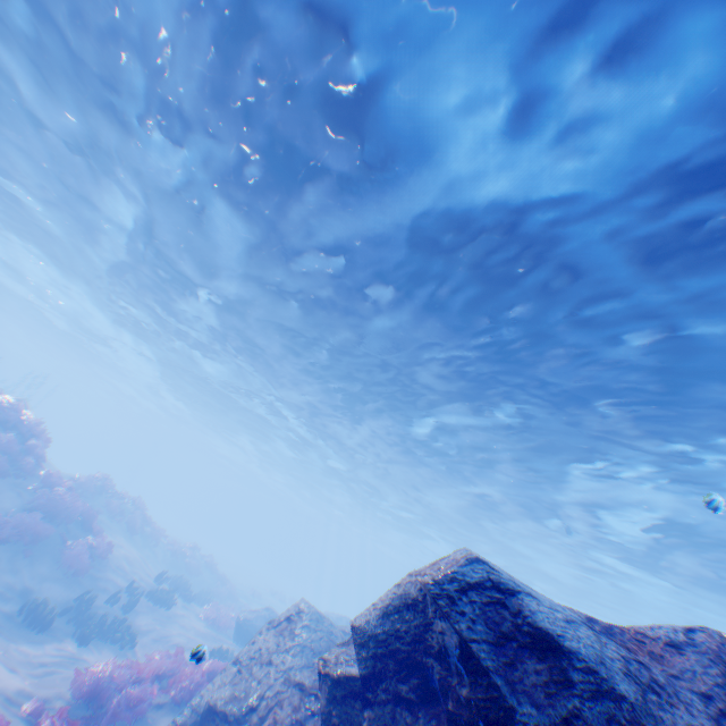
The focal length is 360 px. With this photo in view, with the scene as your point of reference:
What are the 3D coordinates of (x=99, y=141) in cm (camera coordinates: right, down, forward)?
(-932, -784, 1283)

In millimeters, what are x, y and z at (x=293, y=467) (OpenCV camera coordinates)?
(-8925, 13423, 46438)

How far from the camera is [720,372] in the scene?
377 inches

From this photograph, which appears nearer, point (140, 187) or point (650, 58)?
point (650, 58)

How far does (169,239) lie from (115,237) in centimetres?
431

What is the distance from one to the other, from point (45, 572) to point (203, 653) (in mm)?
14058

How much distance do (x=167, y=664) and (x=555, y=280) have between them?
15055 mm

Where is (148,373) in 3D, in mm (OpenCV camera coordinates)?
(-23169, 1162, 39125)

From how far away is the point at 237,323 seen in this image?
1980 centimetres

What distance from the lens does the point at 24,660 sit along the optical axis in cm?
987

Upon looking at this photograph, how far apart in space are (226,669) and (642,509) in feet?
60.5

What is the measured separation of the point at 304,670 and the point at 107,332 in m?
35.1

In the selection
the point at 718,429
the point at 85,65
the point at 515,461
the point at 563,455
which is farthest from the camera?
the point at 515,461

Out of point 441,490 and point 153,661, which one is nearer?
point 153,661

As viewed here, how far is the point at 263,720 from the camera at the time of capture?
20.1ft

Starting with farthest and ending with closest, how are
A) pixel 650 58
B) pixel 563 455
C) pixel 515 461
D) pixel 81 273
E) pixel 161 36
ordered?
1. pixel 81 273
2. pixel 515 461
3. pixel 563 455
4. pixel 161 36
5. pixel 650 58

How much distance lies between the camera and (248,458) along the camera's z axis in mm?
56281

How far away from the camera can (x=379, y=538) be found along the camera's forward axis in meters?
64.6

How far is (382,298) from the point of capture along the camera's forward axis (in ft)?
42.7

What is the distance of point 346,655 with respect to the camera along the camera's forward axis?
536 centimetres

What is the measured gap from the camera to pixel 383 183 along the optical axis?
9.41 metres

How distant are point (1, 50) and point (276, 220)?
9861mm
